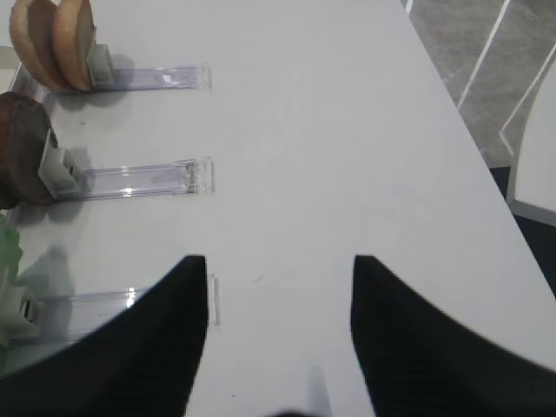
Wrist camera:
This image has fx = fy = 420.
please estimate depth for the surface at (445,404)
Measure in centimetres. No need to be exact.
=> The depth is 6 centimetres.
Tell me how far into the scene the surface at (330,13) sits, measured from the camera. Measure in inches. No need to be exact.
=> It's 21 inches away.
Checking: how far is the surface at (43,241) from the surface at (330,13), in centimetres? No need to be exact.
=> The distance is about 42 centimetres.
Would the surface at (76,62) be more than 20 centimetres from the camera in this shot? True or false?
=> true
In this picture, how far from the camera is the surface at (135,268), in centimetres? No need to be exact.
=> Roughly 31 centimetres from the viewpoint.
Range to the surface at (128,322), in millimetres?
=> It's 80 millimetres away.
